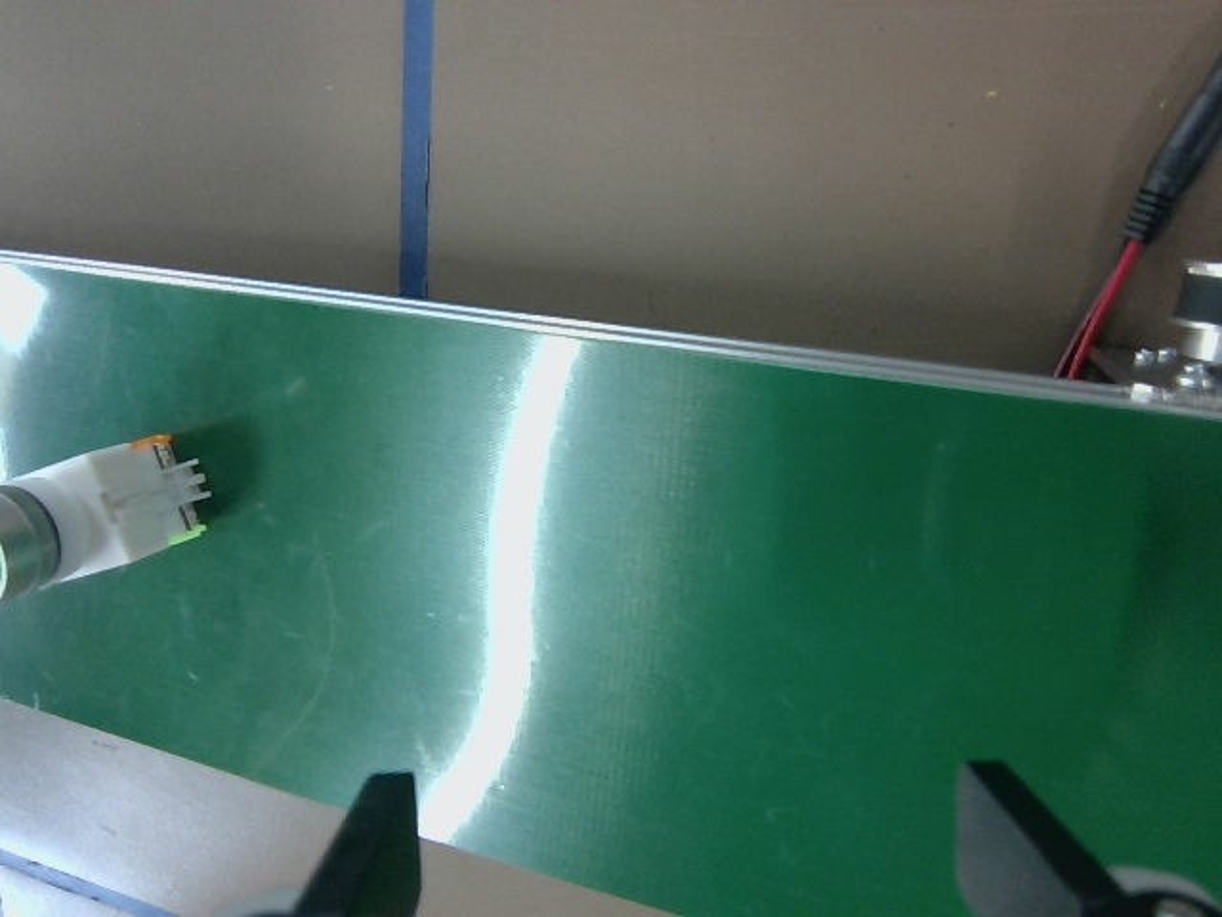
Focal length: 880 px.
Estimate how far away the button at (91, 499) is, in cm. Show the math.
Real size ~ 3.1 cm
Edge pixels: (78, 457), (112, 567)
Size in the image = sqrt((112 - 78)**2 + (567 - 457)**2) = 115 px
Distance from the camera = focal length * real size / size in the image = 880 * 3.1 / 115 = 23.7 cm
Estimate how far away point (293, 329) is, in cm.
23.3
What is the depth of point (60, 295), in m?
0.25
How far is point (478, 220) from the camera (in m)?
0.28
